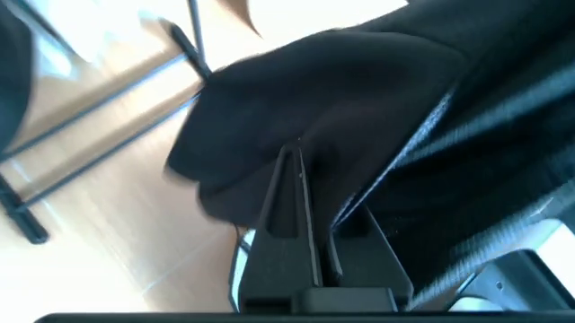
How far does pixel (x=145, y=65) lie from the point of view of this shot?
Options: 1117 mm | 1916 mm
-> 1117 mm
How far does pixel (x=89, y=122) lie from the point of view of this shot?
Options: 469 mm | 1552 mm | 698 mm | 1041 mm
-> 1041 mm
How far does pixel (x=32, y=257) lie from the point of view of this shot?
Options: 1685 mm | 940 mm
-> 940 mm
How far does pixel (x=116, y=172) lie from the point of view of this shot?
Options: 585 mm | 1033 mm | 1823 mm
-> 1033 mm
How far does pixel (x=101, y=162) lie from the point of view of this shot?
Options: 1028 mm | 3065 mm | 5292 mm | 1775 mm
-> 1028 mm
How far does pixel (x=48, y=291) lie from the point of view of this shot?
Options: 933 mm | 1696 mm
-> 933 mm
